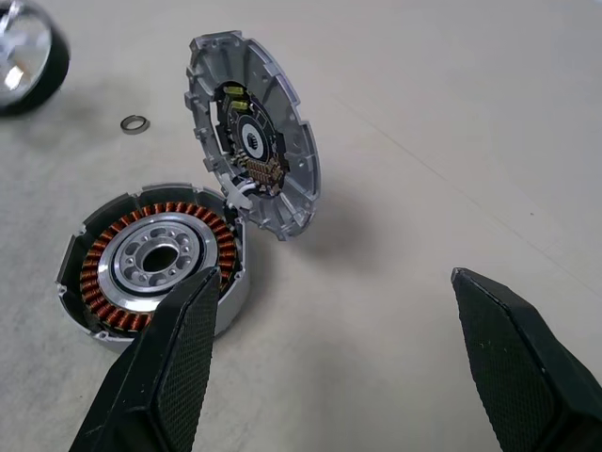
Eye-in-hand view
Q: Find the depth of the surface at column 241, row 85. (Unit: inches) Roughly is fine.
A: 6 in
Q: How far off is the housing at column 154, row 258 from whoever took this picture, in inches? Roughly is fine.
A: 8 in
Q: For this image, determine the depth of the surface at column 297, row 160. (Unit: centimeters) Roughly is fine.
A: 14 cm
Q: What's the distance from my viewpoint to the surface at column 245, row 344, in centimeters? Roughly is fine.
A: 18 cm
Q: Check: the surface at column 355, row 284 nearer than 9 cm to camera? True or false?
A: false
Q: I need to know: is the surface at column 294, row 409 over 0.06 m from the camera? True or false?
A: true
